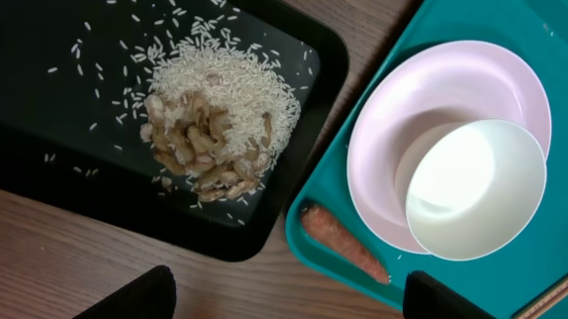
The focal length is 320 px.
To hide the part of the pale plate at (464,82), which half of the photo should you cover, the left or right?
=> right
The white bowl at (475,191) sits toward which compass direction, west or east, if this photo was taken with the camera level and looking north?
=> east
